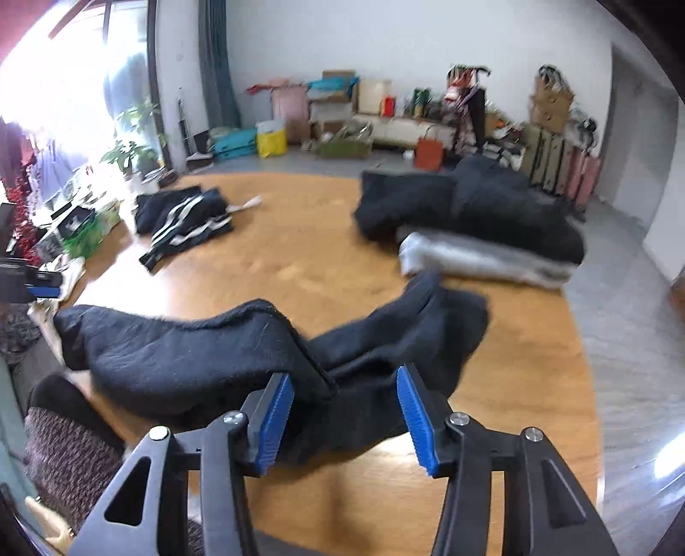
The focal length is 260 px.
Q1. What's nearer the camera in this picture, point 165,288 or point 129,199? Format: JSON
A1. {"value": "point 165,288"}

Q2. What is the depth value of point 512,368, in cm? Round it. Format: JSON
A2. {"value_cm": 25}

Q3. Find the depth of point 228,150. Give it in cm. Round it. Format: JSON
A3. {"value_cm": 217}

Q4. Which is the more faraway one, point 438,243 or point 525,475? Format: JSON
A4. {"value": "point 438,243"}

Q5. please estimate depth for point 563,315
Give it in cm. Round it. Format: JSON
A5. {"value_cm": 30}

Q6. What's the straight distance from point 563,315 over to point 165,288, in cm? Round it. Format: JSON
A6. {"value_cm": 62}

